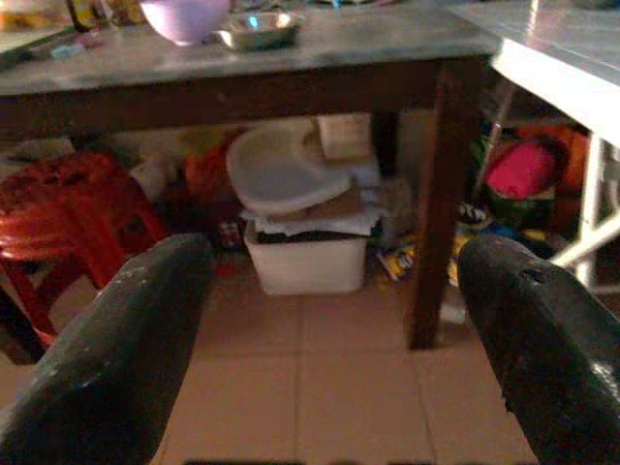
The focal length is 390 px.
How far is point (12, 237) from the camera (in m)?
0.718
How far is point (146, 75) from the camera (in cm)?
50.6
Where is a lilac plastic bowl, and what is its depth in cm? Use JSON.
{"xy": [186, 21], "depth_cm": 56.8}
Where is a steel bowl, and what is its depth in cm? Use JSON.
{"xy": [265, 36], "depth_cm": 51.6}
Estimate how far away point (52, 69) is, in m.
0.559
